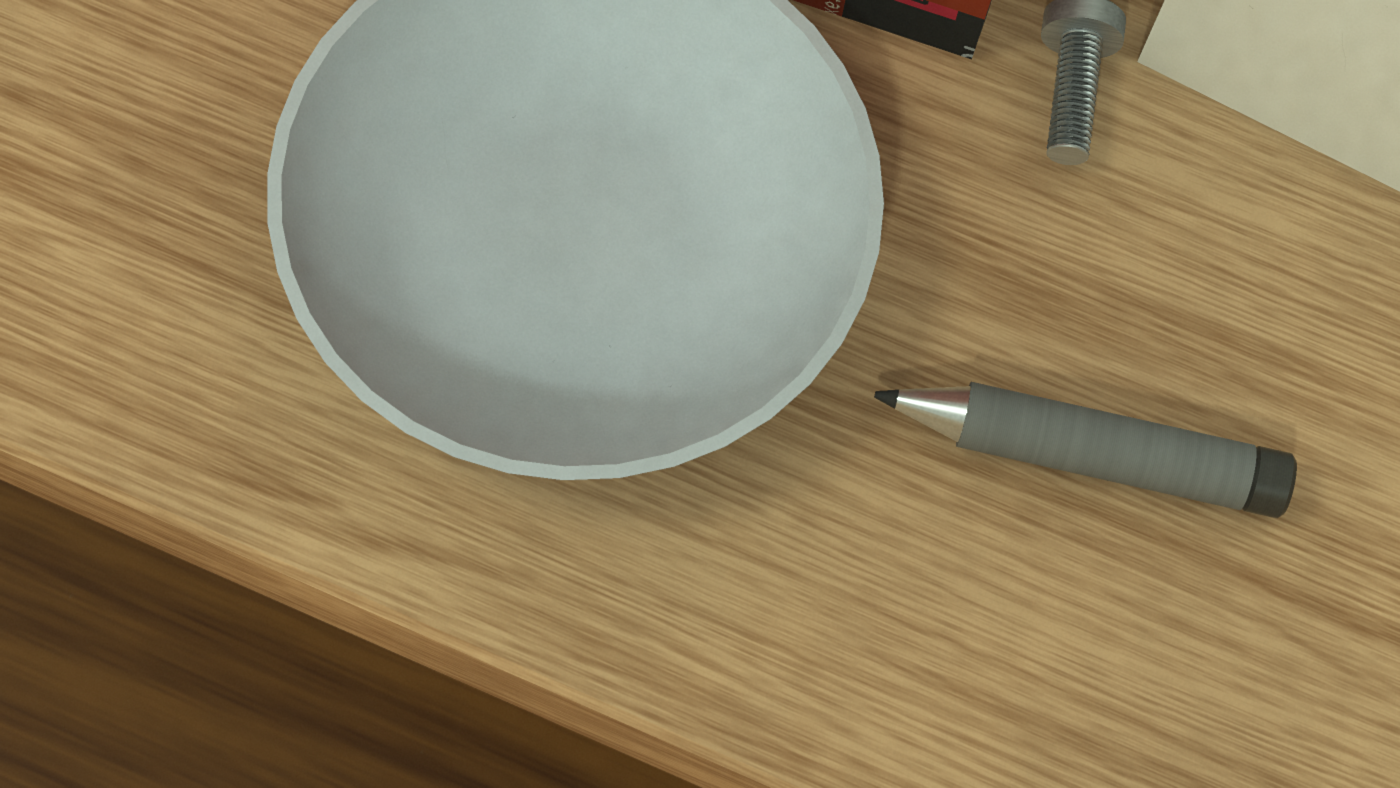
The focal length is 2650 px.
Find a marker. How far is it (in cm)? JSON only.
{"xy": [1105, 445], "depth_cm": 57.0}
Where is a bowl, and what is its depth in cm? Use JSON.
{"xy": [575, 222], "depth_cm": 59.3}
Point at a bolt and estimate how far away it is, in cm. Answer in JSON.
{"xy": [1078, 70], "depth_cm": 60.3}
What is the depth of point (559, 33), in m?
0.600
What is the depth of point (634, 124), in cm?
60.3
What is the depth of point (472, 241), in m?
0.590
